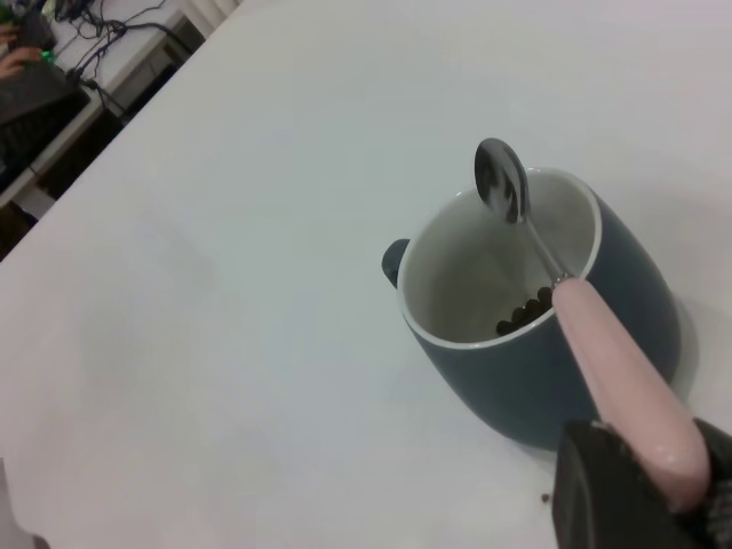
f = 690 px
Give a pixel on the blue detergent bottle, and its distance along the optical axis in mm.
Not found.
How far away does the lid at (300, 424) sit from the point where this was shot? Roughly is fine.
Not in the image.
